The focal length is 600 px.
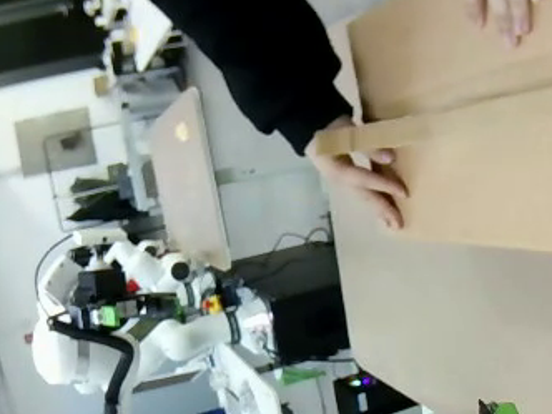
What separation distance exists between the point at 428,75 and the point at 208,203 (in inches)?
57.65

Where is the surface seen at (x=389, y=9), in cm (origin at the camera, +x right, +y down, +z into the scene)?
(11.2, -20.0, 58.3)

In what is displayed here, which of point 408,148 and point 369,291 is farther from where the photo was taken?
point 369,291

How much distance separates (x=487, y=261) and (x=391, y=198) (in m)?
0.145

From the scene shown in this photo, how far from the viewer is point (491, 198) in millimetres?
493

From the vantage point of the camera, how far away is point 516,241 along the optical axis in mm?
473

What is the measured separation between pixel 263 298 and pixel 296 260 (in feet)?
1.717

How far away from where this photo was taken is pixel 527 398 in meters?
0.643

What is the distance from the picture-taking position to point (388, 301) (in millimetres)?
935

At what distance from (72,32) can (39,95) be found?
0.701 meters

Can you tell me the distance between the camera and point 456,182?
21.21 inches

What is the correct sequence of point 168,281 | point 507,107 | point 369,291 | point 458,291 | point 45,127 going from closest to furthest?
point 507,107 < point 458,291 < point 369,291 < point 168,281 < point 45,127

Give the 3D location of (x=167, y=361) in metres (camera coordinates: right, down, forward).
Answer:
(-0.370, 0.515, 1.976)

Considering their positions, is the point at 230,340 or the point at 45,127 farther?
the point at 45,127

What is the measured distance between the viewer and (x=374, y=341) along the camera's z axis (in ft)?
3.285

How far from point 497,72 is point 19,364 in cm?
578.2

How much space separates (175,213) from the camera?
2.495 meters

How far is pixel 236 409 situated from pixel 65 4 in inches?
182.08

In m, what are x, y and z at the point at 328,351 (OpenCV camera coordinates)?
(0.182, 0.501, 2.064)

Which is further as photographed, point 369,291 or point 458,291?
point 369,291

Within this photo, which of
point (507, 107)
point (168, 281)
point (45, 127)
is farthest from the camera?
point (45, 127)

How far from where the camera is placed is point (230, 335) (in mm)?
2107

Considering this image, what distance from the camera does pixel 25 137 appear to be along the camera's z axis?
542.1 cm
